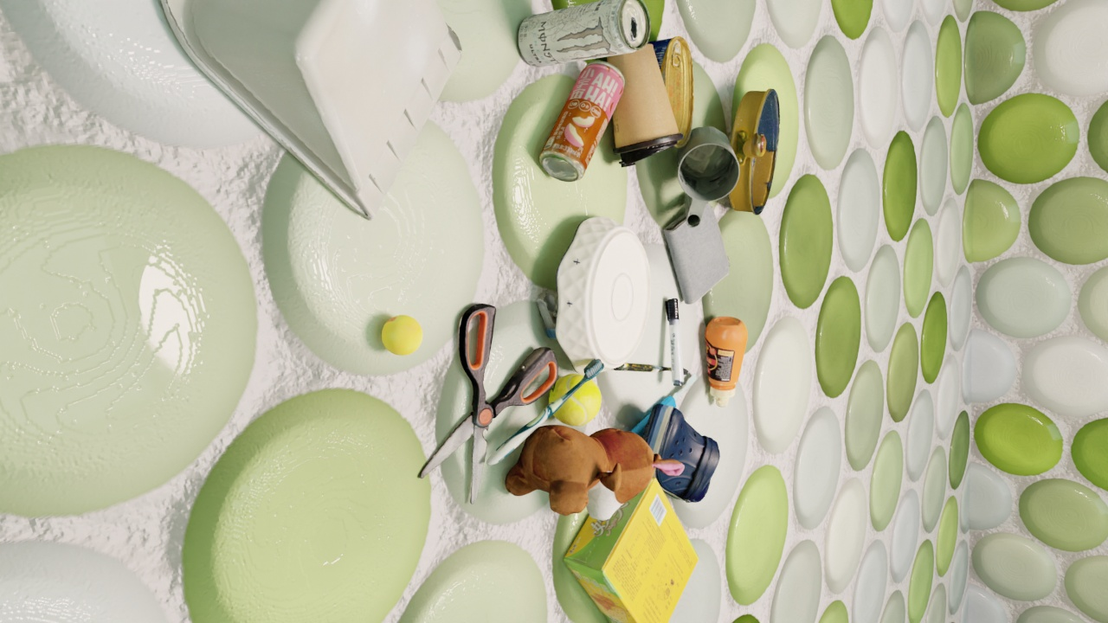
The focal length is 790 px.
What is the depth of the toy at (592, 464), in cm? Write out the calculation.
Edge pixels: (516, 461), (681, 472)
Physical size across the view ≈ 20.1 cm
Apparent size = √((681 − 516)² + (472 − 461)²) = 165 px
Depth = focal length × physical size ÷ apparent size = 790 × 20.1 ÷ 165 = 96.2 cm
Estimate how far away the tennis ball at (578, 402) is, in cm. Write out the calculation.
Edge pixels: (575, 373), (575, 427)
Physical size across the view ≈ 6.7 cm
Apparent size = 427 − 373 = 54 px
Depth = focal length × physical size ÷ apparent size = 790 × 6.7 ÷ 54 = 98.0 cm
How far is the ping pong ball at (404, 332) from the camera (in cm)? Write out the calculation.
Edge pixels: (380, 335), (423, 335)
Physical size across the view ≈ 4.2 cm
Apparent size = 423 − 380 = 43 px
Depth = focal length × physical size ÷ apparent size = 790 × 4.2 ÷ 43 = 77.2 cm
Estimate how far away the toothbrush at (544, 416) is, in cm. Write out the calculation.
Edge pixels: (490, 465), (601, 361)
Physical size across the view ≈ 17.9 cm
Apparent size = √((601 − 490)² + (465 − 361)²) = 152 px
Depth = focal length × physical size ÷ apparent size = 790 × 17.9 ÷ 152 = 93.0 cm
